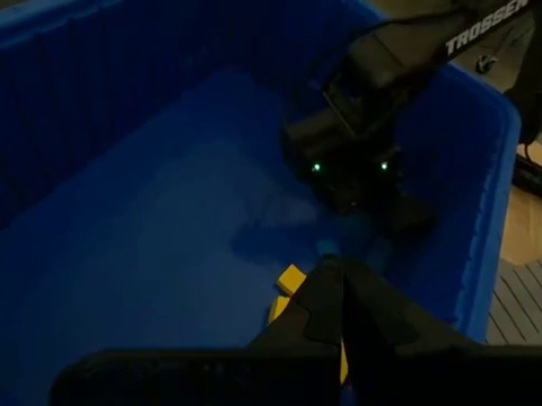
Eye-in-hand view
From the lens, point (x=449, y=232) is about 345 mm away.
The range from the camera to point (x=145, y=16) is 428 mm.
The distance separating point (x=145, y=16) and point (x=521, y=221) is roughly 672 mm.
